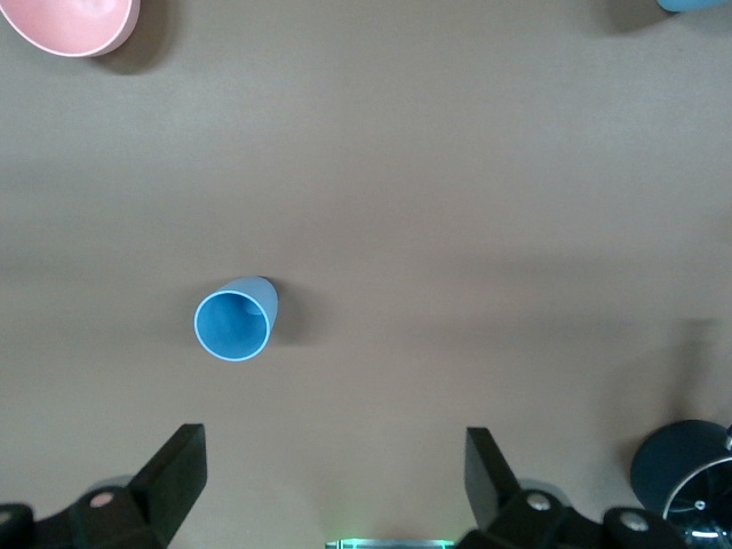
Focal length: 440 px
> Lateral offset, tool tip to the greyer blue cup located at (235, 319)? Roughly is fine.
left by 6 inches
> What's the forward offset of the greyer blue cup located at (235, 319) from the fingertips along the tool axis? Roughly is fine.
15 inches
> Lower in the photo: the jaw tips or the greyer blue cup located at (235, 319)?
the jaw tips
